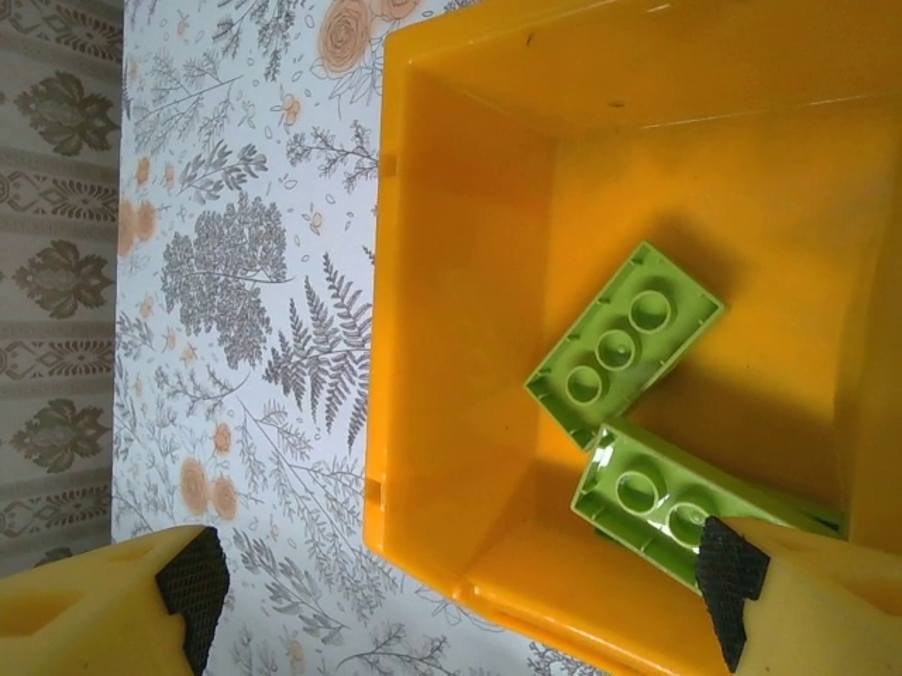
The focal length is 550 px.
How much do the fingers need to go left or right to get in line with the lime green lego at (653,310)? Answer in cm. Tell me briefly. My estimate is 6.0 centimeters right.
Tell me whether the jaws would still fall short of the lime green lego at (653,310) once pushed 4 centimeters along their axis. yes
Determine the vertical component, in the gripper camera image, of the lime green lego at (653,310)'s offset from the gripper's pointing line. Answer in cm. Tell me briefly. Shift 0.9 centimeters up to line up.
